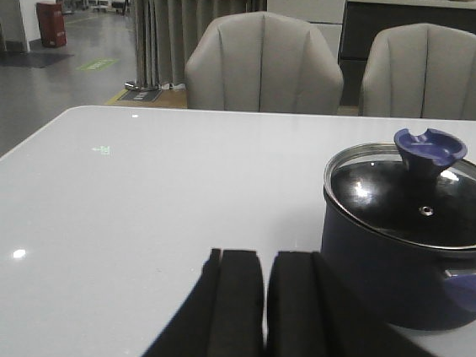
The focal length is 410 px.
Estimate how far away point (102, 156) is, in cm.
62.8
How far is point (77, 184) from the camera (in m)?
0.54
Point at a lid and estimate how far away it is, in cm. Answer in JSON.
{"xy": [413, 190], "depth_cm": 36.0}
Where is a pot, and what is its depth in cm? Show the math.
Position in the image: (422, 226)
Opposite edges: (430, 129), (430, 329)
Size in pixels = 329 − 129 = 200 px
True size ≈ 17.3 cm
Depth = focal length × true size / size in pixels = 410 × 17.3 / 200 = 35.5 cm
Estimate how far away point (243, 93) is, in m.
1.32
